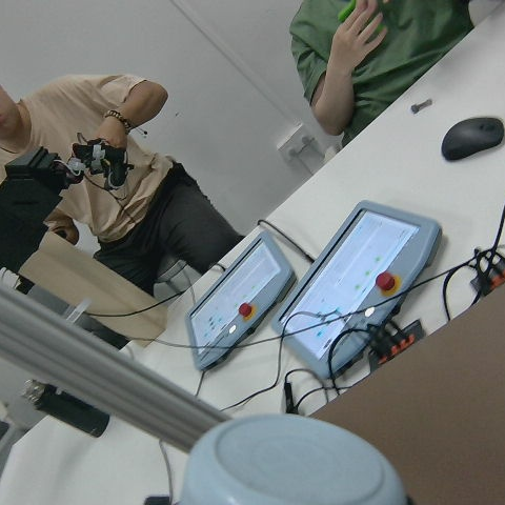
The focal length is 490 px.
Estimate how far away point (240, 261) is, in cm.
115.8
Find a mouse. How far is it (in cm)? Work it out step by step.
Pixel: (473, 136)
Edges: (465, 120), (477, 152)
Span in pixels = √((477 - 465)² + (152 - 120)²) = 34 px
True span ≈ 6.0 cm
Distance from the camera = focal length × true span / span in pixels = 490 × 6.0 / 34 = 86.5 cm
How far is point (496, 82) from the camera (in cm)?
88.0
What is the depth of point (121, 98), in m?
1.389
